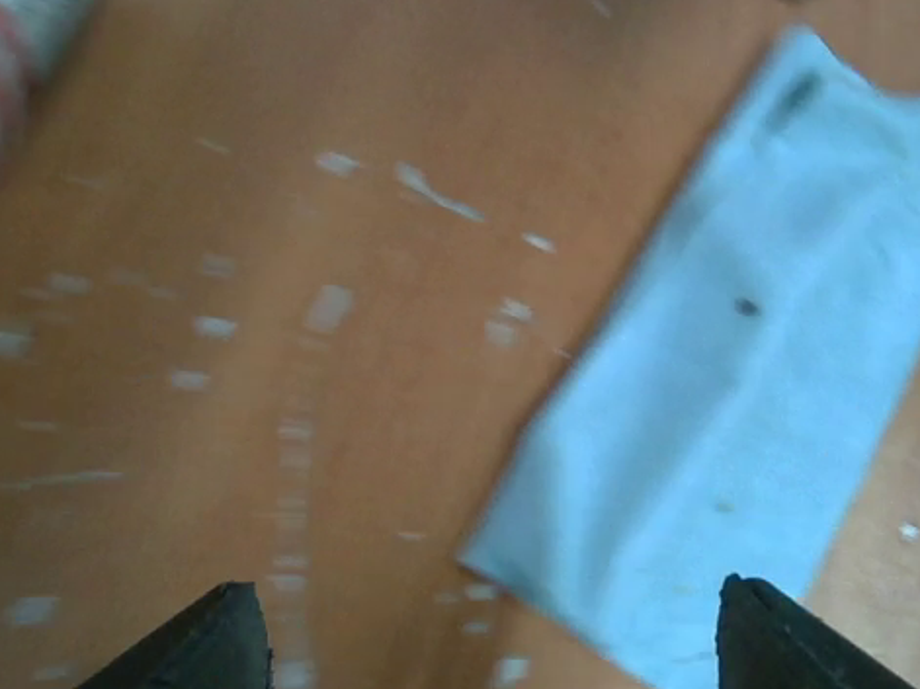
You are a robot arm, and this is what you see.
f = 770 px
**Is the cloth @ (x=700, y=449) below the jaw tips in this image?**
no

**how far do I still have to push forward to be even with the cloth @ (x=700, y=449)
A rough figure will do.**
61 millimeters

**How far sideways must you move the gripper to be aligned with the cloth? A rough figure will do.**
right 43 millimeters

